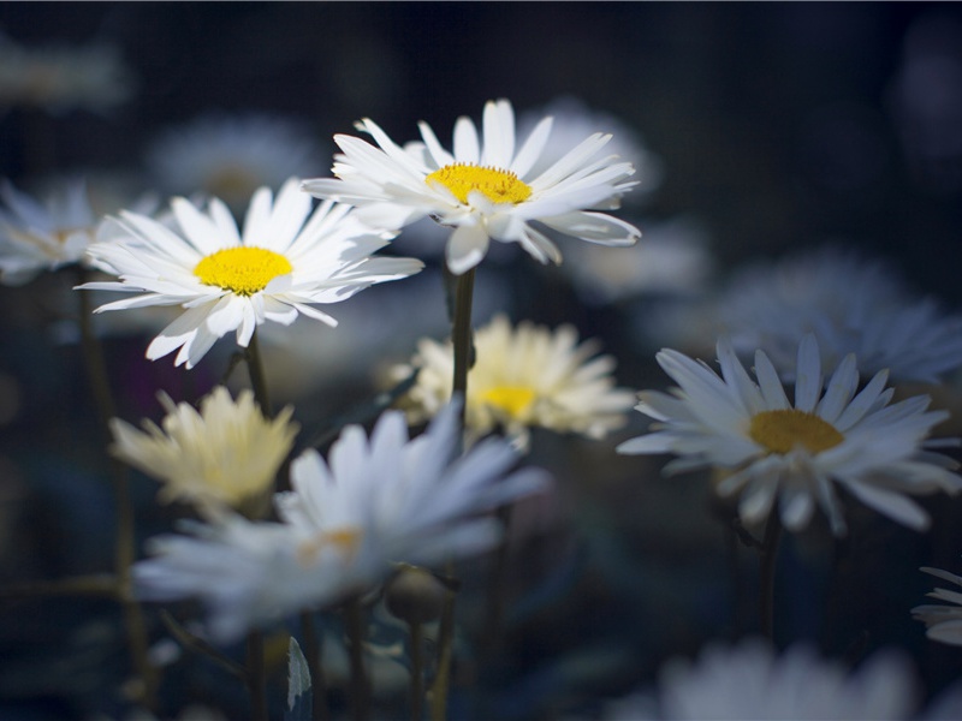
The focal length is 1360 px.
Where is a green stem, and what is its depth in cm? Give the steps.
Pixel: (123, 510)
Opposite edges: (83, 272), (152, 708)
Size in pixels = sqrt((152 - 83)^2 + (708 - 272)^2) = 441 px
Physical size: about 11.3 cm
Distance = focal length * physical size / size in pixels = 1360 * 11.3 / 441 = 34.8 cm
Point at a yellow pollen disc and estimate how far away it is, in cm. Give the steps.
Pixel: (481, 183)
Opposite edges: (425, 178), (530, 191)
Size in pixels = sqrt((530 - 425)^2 + (191 - 178)^2) = 106 px
Physical size: about 2.4 cm
Distance = focal length * physical size / size in pixels = 1360 * 2.4 / 106 = 30.8 cm
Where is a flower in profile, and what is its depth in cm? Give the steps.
Pixel: (343, 523)
Opposite edges: (144, 599), (516, 458)
Size in pixels = sqrt((516 - 144)^2 + (599 - 458)^2) = 398 px
Physical size: about 7.0 cm
Distance = focal length * physical size / size in pixels = 1360 * 7.0 / 398 = 23.9 cm
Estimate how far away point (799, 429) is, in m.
0.28
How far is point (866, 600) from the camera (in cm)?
41.4
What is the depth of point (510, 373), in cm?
38.4
